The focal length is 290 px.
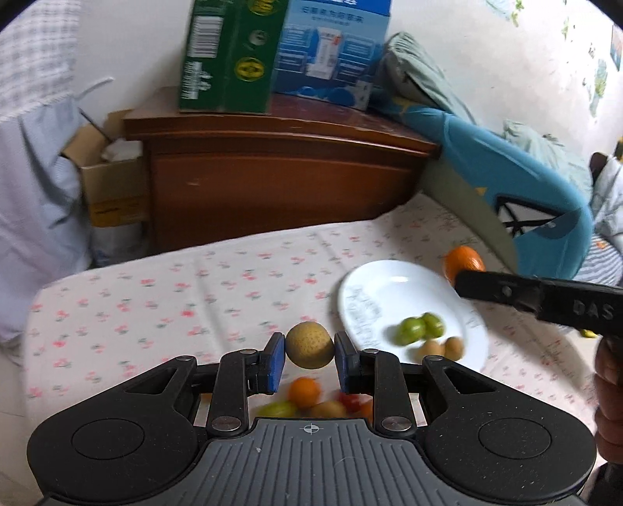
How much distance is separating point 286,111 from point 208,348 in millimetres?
336

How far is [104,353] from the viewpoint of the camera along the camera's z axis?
0.734 feet

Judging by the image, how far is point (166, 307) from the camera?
0.935 ft

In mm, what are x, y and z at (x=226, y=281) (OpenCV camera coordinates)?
(-101, 15, 333)

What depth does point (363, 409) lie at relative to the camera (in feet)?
0.767

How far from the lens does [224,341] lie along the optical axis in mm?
273

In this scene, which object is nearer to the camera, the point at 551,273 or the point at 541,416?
the point at 541,416

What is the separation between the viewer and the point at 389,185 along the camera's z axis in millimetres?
487

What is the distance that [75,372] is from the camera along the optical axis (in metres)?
0.196

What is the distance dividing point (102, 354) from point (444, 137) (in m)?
0.575

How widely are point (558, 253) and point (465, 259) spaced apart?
243 millimetres

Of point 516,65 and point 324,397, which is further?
point 516,65

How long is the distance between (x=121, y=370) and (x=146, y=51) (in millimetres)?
721

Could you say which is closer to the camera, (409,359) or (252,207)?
(409,359)

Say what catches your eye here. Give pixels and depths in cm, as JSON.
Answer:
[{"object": "green box", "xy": [230, 58], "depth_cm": 26.3}, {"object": "blue pillow", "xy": [525, 195], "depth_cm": 31.5}, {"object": "tan round fruit", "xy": [310, 344], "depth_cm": 13.7}, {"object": "white plate", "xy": [389, 296], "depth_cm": 37.3}, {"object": "blue box", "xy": [331, 50], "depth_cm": 47.8}, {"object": "wooden cabinet", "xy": [280, 171], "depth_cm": 40.1}]

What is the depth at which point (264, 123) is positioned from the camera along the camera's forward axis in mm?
330

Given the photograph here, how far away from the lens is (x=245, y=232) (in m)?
0.453

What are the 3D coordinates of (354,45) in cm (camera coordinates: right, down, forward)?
(8.7, -46.1, 46.5)
